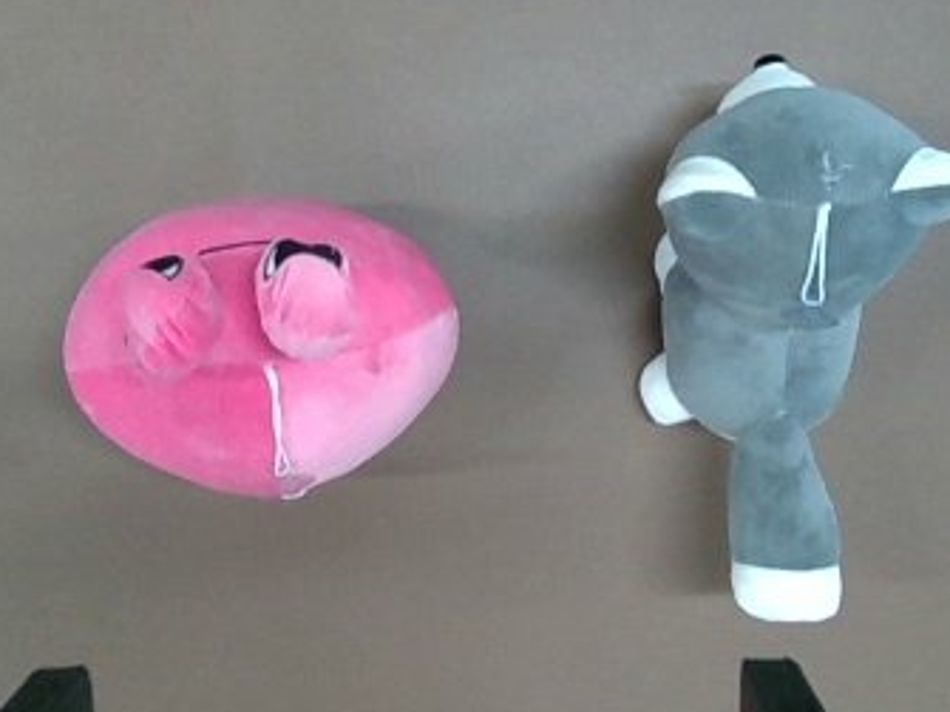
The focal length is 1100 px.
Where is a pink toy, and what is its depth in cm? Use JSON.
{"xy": [253, 341], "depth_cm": 46.9}
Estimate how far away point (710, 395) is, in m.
0.564
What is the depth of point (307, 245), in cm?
46.6
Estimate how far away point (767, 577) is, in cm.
52.9
